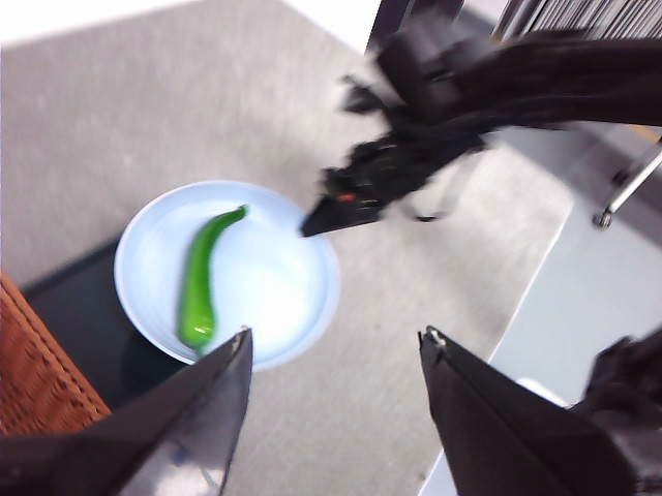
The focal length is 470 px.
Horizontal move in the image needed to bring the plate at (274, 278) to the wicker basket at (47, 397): left.
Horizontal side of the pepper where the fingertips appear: right
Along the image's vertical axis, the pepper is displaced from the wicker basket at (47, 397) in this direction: up.
